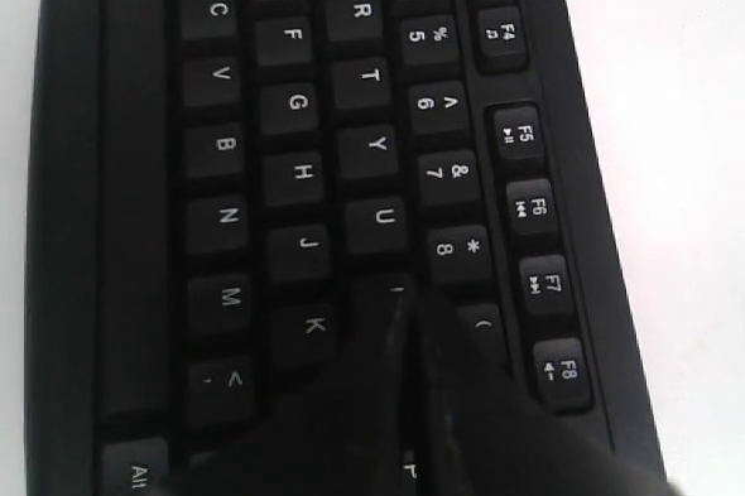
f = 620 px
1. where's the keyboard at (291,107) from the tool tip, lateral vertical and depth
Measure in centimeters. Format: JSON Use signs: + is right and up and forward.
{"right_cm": -3.0, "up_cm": 3.9, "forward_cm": 5.7}
